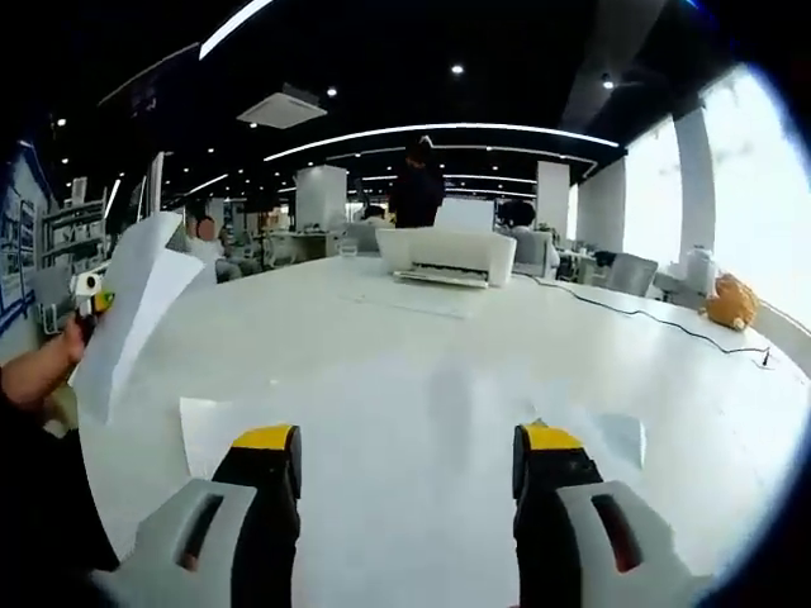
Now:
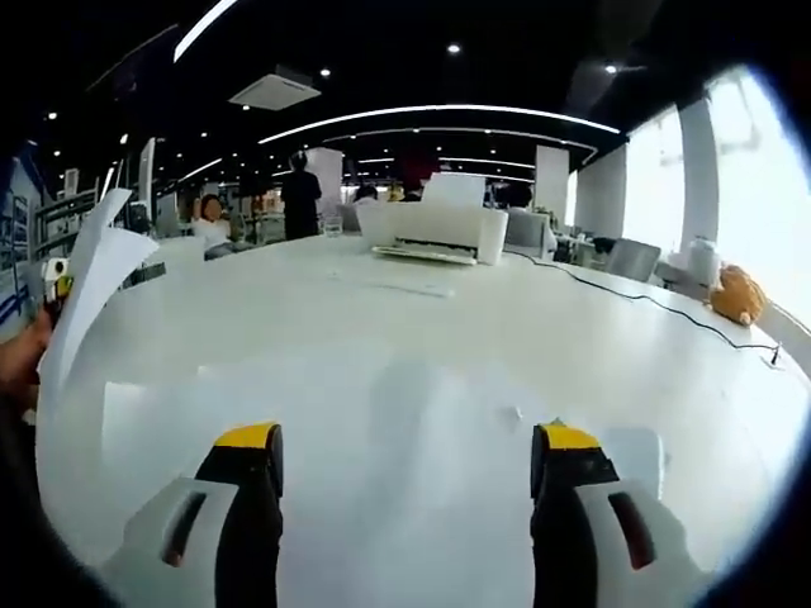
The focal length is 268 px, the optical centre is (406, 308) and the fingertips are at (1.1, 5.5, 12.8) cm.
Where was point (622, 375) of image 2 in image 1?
[616, 384]
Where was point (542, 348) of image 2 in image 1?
[547, 364]
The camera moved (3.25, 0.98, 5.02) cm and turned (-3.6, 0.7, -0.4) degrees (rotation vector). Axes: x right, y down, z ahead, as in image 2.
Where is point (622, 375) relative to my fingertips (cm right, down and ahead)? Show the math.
In image 1: (616, 384)
Lens distortion: too large to triangulate
Depth by eye ≈ 20.9 cm
Right of the camera ≈ 23.1 cm
Down from the camera ≈ 7.2 cm
Offset = (right, down, depth) - fingertips = (23.1, 7.2, 20.9) - (1.1, 5.5, 12.8) = (22.0, 1.7, 8.1) cm
Would the fingertips close on that exact spot? no
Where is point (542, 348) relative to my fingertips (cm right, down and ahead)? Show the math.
In image 1: (547, 364)
Lens distortion: too large to triangulate
Depth by eye ≈ 26.8 cm
Right of the camera ≈ 15.2 cm
Down from the camera ≈ 4.5 cm
Offset = (right, down, depth) - fingertips = (15.2, 4.5, 26.8) - (1.1, 5.5, 12.8) = (14.1, -1.0, 14.0) cm
Would the fingertips close on that exact spot? no
